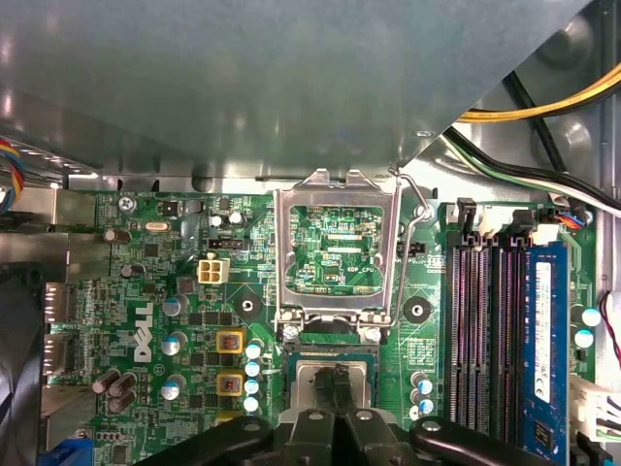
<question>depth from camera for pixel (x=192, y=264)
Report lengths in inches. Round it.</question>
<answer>around 7 in</answer>
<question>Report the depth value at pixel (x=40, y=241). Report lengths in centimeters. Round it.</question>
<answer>around 14 cm</answer>
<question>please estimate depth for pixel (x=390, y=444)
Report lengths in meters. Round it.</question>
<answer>around 0.09 m</answer>
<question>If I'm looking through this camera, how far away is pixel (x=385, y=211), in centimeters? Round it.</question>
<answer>around 15 cm</answer>
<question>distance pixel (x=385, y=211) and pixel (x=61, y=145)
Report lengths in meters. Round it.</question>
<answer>around 0.12 m</answer>
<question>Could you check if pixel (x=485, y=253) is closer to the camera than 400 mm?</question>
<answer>yes</answer>
